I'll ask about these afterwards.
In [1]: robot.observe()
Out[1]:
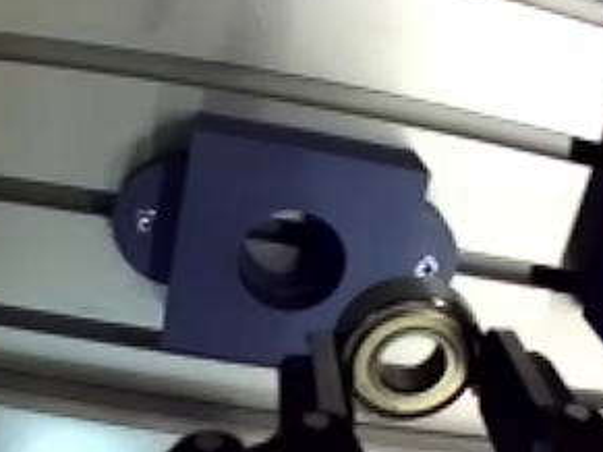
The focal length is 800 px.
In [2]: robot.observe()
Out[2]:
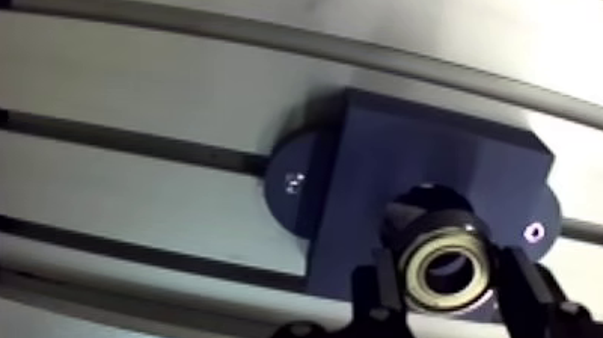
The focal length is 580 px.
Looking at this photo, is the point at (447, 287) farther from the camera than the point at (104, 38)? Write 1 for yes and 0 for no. 0
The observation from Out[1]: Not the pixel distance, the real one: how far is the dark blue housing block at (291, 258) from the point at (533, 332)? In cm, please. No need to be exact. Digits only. 10
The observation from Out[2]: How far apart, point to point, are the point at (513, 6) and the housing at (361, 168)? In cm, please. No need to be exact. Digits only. 8
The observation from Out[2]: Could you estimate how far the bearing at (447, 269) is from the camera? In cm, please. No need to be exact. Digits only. 17
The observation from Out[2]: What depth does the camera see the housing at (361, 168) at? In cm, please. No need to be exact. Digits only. 19
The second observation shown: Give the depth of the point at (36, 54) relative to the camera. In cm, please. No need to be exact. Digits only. 21
